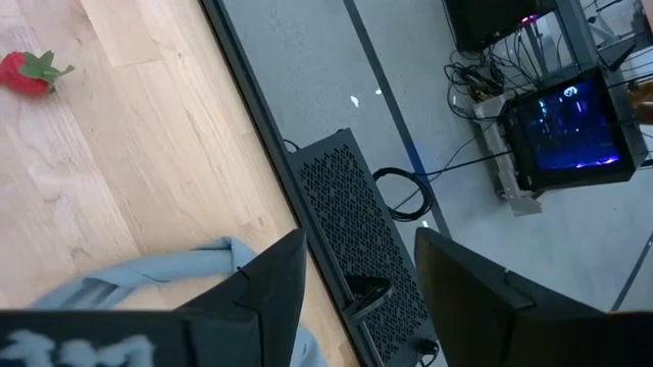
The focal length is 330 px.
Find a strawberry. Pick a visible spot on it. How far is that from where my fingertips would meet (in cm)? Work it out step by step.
Where the fingertips would meet: at (358, 241), depth ~ 10.9 cm
Strawberry: at (28, 72), depth ~ 26.4 cm
Ahead = object depth - fingertip depth = 26.4 - 10.9 = 15.5 cm
Right of the fingertips ~ -25.1 cm
Down from the fingertips ~ -11.0 cm
Straight-line distance = sqrt(ahead**2 + right**2 + down**2) = sqrt(15.5**2 + (-25.1)**2 + (-11.0)**2) = 31.5 cm
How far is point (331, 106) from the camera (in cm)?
154.7
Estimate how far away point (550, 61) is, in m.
2.211
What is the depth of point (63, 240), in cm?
28.2
